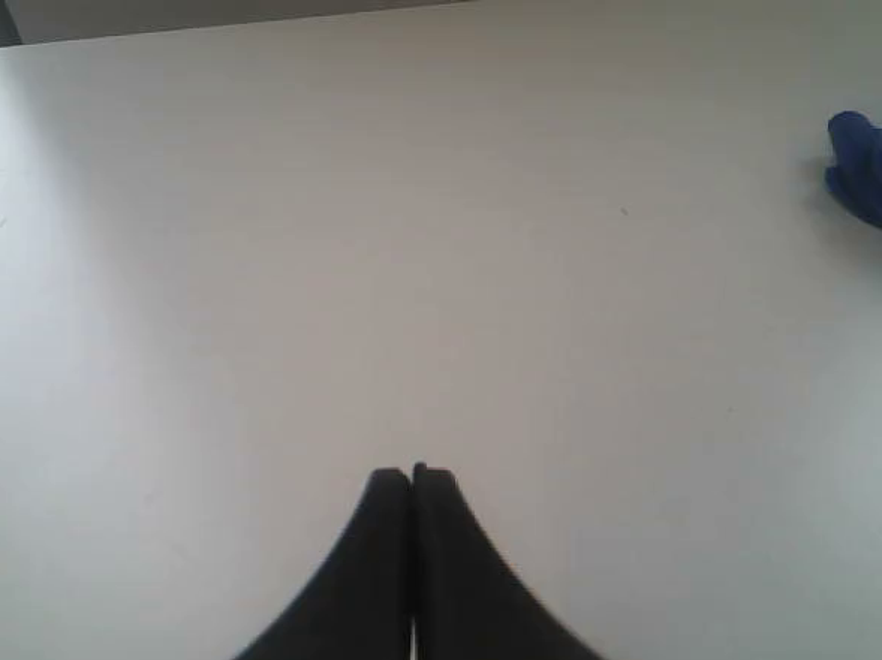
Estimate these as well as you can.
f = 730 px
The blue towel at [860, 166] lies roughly 15 in from the fingertips.
